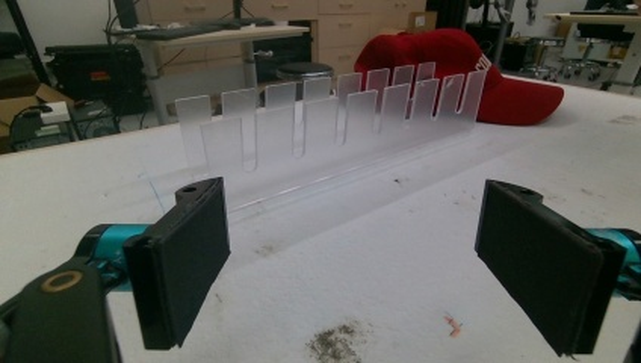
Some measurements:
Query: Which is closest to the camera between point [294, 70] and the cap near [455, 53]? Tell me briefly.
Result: I'd say the cap near [455, 53].
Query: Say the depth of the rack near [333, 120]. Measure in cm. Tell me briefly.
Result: Somewhere near 25.4 centimetres.
